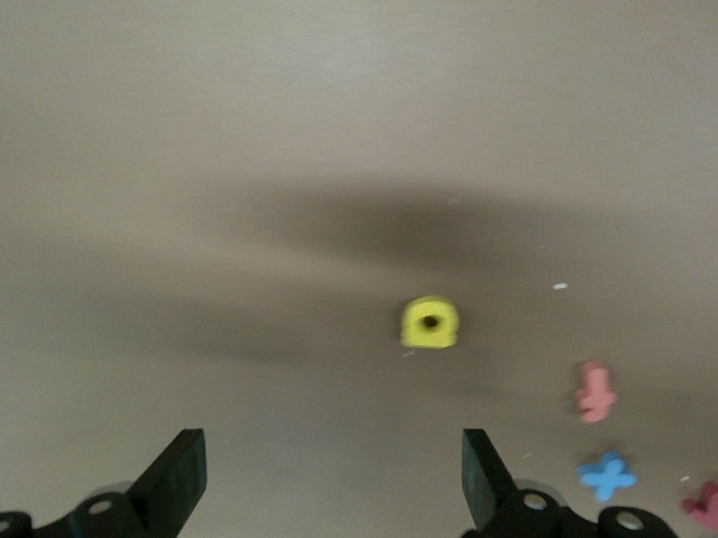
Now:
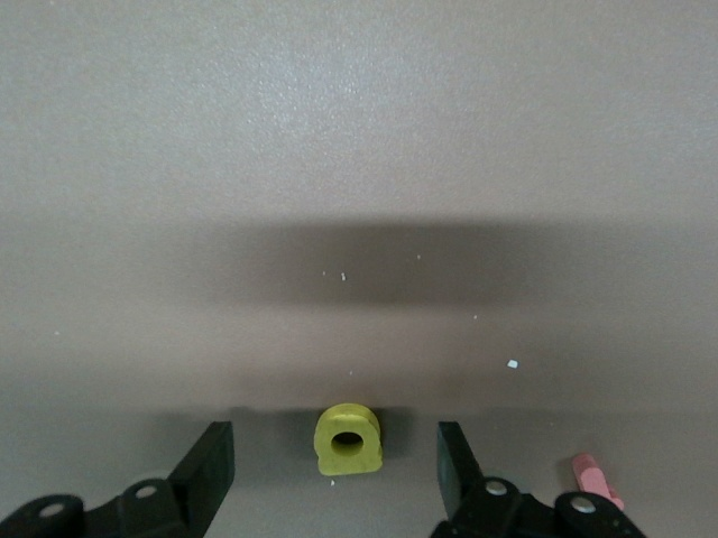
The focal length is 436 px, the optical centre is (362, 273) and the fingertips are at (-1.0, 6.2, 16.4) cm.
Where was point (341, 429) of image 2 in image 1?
[428, 312]
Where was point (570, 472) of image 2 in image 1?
[581, 372]
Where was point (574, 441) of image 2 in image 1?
[590, 349]
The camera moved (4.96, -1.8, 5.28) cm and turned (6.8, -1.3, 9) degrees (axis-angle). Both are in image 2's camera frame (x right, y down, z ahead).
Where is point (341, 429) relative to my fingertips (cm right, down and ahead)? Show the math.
Same point in image 1: (428, 312)
Lens distortion: small
With the camera's turn undone = (428, 312) rotated by (-6.8, 1.3, -9) degrees = (449, 353)
Shift in x = 449 − 341 = 108 px
Pixels from centre = 449 − 362 = 87 px
Depth = (focal length × move right − pixels from centre × move ahead) ÷ shift = (436 × 4.96 − 87 × 5.28) ÷ 108 = (2162.56 − 459.36) ÷ 108 = 1703.2 ÷ 108 = 15.8 cm
Right of the camera = (x − centre x) × depth ÷ focal length = (341 − 362) × 15.8 ÷ 436 = -0.8 cm
Down from the camera = (y − centre y) × depth ÷ focal length = (429 − 273) × 15.8 ÷ 436 = 5.7 cm
Offset = (right, down, depth) − fingertips = (-0.8, 5.7, 15.8) − (-1.0, 6.2, 16.4) = (0.2, -0.5, -0.6) cm
Between the fingers? yes
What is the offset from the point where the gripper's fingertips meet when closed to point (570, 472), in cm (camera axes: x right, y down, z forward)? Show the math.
Same point in image 1: (581, 372)
Lens distortion: small
With the camera's turn undone = (581, 372) rotated by (-6.8, 1.3, -9) degrees = (618, 391)
Shift in y = 391 − 472 = -81 px
Pixels from centre = 391 − 273 = 118 px
Depth = (focal length × move down − pixels from centre × move ahead) ÷ shift = (436 × (-1.8) − 118 × 5.28) ÷ (-81) = (-784.8 − 623.04) ÷ (-81) = -1407.84 ÷ (-81) = 17.4 cm
Right of the camera = (x − centre x) × depth ÷ focal length = (570 − 362) × 17.4 ÷ 436 = 8.3 cm
Down from the camera = (y − centre y) × depth ÷ focal length = (472 − 273) × 17.4 ÷ 436 = 7.9 cm
Offset = (right, down, depth) − fingertips = (8.3, 7.9, 17.4) − (-1.0, 6.2, 16.4) = (9.3, 1.7, 1.0) cm
Between the fingers? no
